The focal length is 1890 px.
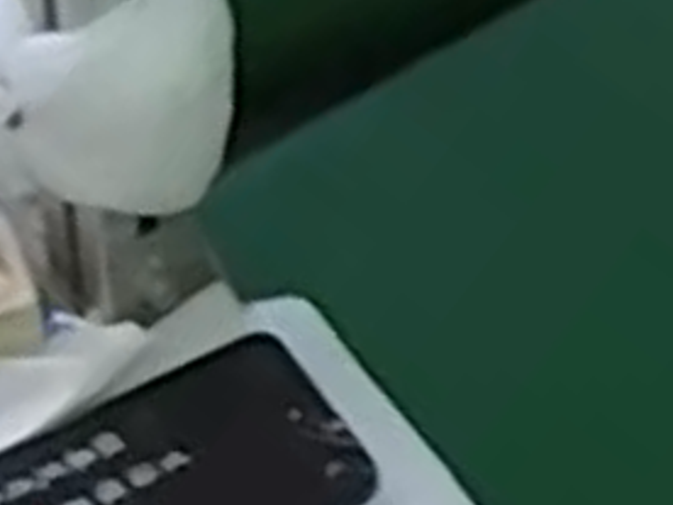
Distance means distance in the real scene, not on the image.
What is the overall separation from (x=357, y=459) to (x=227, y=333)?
2.86 inches

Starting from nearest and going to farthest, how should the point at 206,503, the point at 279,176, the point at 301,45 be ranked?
the point at 206,503 < the point at 279,176 < the point at 301,45

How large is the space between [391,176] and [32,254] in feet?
0.547

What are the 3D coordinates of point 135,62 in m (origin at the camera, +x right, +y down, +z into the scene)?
(-0.063, -0.059, 0.583)

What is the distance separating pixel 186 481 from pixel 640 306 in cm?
26.0

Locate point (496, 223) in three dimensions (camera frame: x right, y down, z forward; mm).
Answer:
(66, -12, 793)

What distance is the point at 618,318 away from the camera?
0.804 meters

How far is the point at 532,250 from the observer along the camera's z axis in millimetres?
797

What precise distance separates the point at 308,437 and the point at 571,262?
209 millimetres

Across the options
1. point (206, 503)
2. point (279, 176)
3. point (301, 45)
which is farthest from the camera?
point (301, 45)

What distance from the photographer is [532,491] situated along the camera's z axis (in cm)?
80.7

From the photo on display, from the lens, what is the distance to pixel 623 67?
790 millimetres

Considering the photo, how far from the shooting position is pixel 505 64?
0.783m

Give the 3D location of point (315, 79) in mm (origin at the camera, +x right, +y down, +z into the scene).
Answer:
(-9, -76, 832)

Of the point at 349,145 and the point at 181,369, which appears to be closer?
the point at 181,369

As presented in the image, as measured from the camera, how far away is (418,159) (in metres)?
0.782

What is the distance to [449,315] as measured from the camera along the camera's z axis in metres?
0.795

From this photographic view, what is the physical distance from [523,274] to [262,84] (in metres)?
0.142

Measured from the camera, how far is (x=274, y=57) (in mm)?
839

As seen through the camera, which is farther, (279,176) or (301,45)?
(301,45)

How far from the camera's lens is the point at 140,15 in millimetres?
575

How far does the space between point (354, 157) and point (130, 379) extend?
169mm

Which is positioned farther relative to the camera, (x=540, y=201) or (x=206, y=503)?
(x=540, y=201)
